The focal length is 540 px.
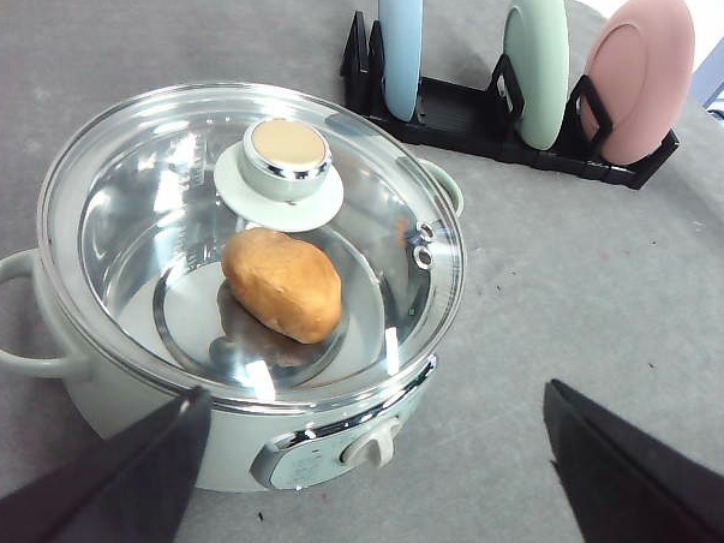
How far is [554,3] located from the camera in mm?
528

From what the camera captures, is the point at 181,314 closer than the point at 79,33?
Yes

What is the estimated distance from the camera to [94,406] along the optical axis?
302 mm

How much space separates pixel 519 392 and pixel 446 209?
0.192 meters

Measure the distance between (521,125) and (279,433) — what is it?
508mm

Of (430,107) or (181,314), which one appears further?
(430,107)

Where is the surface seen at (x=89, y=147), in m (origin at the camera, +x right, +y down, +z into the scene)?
(-0.156, -0.072, 0.322)

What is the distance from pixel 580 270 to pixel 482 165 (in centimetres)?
17.3

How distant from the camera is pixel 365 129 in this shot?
1.298 ft

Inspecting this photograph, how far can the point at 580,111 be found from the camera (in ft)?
2.334

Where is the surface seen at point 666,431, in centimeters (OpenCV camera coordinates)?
(27.5, 14.5, 48.6)

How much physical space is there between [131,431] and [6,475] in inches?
11.93

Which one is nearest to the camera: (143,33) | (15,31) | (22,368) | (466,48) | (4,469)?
(22,368)

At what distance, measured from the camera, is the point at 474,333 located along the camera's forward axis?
19.55 inches

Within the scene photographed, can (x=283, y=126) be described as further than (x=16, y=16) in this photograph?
No

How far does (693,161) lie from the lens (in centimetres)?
80.5

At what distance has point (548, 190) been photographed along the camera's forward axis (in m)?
0.664

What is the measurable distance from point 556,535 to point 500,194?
1.208ft

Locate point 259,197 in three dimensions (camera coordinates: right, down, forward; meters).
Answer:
(-0.053, -0.039, 0.288)

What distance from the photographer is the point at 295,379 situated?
1.223 feet

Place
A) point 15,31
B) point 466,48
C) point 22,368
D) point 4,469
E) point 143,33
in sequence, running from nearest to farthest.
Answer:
point 22,368
point 4,469
point 15,31
point 143,33
point 466,48

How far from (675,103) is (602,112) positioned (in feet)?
0.313

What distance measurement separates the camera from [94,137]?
32.4 cm
